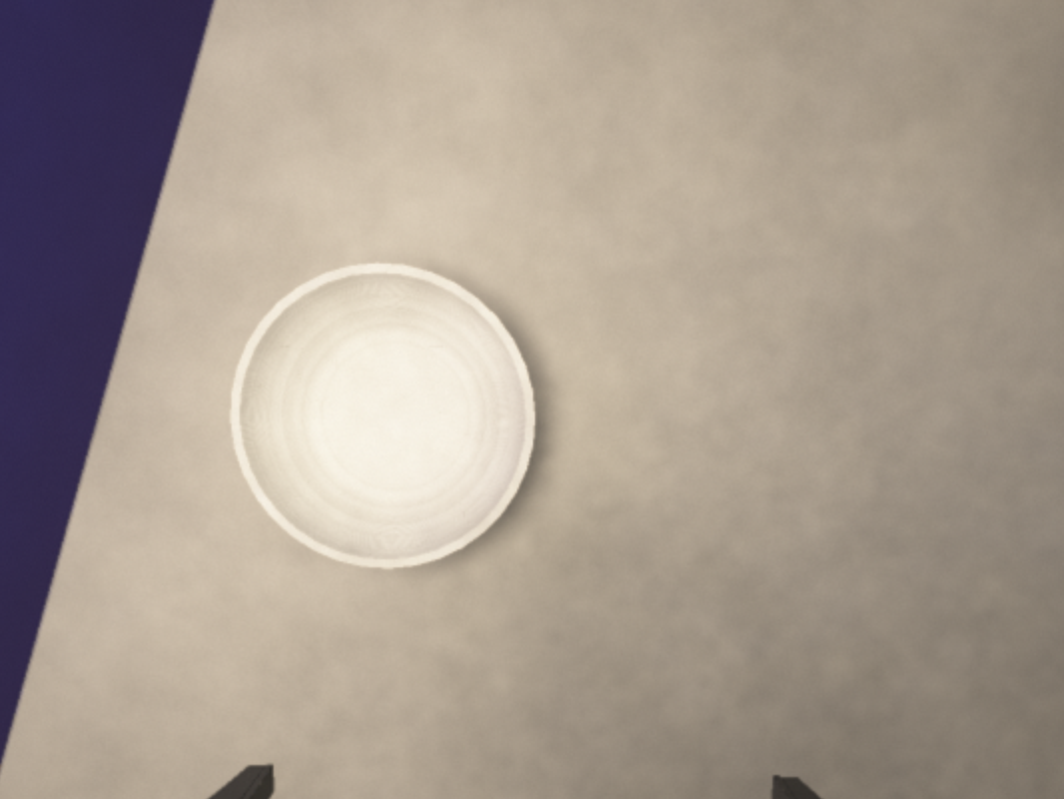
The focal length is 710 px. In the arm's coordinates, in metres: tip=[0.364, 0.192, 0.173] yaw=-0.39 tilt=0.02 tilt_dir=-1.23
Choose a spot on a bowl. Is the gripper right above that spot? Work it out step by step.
Bowl: pixel (382, 416)
Spot straight below the gripper: (518, 574)
Error right in the image ≈ -0.052 m
Error up in the image ≈ 0.062 m
Image right, in the arm's axes = (cos(yaw), sin(yaw)) = (cos(-0.39), sin(-0.39)) = (0.925, -0.380)
Image up, in the arm's axes = (-sin(yaw), cos(yaw)) = (0.380, 0.925)
Move = error right × image right + error up × image up = -0.052 × (0.925, -0.380) + 0.062 × (0.380, 0.925) = (-0.025, 0.077) m
Goal = tip + move = (0.364, 0.192) + (-0.025, 0.077) = (0.339, 0.269) m
Distance to move = √((-0.025)² + 0.077²) = 0.081 m
Lined up (within 0.02 m)? 0.081 ≥ 0.02, so no
